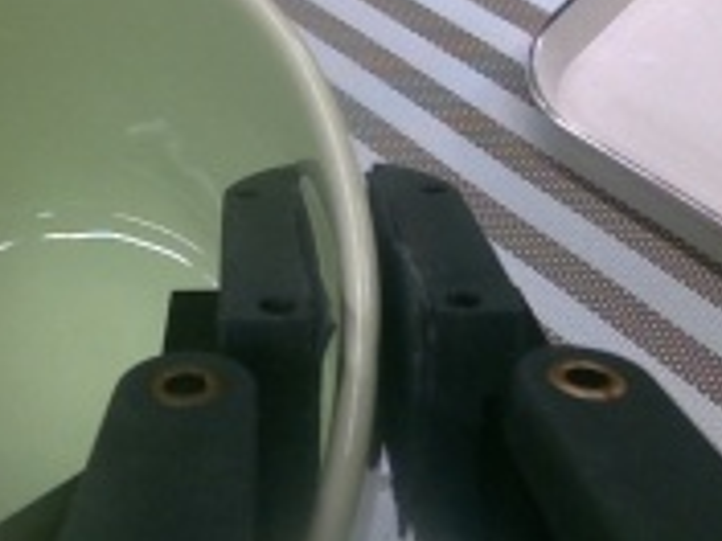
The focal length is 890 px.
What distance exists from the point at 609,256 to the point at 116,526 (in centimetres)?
23.0

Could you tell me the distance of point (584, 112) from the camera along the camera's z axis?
28.8 centimetres

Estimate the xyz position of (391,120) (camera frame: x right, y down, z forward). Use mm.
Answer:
(10, -51, 302)

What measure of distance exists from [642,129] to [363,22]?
10.6 centimetres

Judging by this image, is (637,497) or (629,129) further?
(629,129)

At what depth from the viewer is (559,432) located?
2.64 inches

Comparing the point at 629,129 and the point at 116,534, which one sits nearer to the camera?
the point at 116,534

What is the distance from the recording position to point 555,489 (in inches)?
2.58

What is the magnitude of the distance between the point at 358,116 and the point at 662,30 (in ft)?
0.336

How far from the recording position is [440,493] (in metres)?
0.081

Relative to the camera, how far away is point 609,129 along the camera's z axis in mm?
285

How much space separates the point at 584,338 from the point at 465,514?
0.185 m

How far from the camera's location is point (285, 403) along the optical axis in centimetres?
7.7

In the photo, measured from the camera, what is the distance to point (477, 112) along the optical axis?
0.977 feet

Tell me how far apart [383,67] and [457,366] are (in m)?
0.247

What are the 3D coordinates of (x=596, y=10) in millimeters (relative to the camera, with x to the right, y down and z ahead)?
(76, -86, 295)

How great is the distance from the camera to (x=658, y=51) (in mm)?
294

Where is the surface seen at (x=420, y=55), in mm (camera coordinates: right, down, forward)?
(20, -76, 312)

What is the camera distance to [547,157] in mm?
286
